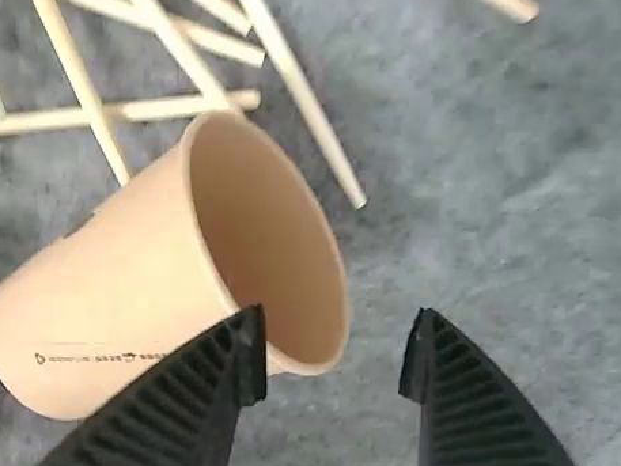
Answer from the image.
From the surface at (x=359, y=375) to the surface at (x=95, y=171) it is 12.0 cm.
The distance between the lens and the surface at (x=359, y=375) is 23.2 cm.
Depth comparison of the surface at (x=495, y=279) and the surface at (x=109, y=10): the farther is the surface at (x=495, y=279).
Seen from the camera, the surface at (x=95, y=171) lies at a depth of 20.6 cm.
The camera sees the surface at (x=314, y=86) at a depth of 19.6 cm.
